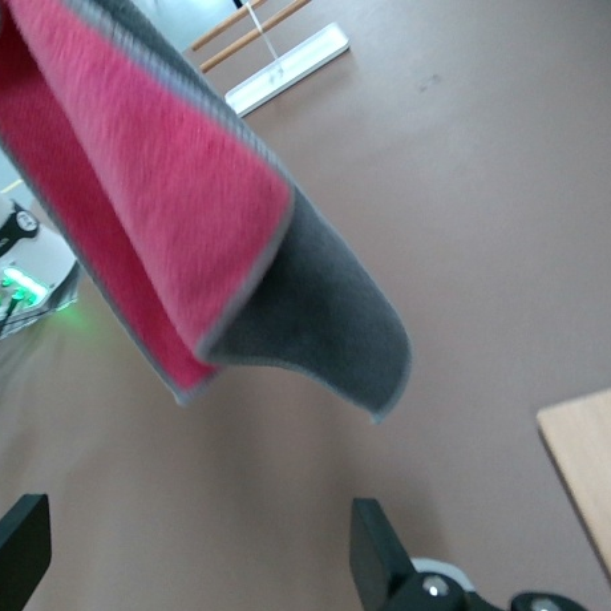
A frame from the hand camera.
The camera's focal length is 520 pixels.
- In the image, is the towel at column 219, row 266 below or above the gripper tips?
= above
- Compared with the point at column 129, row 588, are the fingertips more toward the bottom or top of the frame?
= top
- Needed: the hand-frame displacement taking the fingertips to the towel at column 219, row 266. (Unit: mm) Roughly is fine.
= 5 to the right, 77 up, 7 back
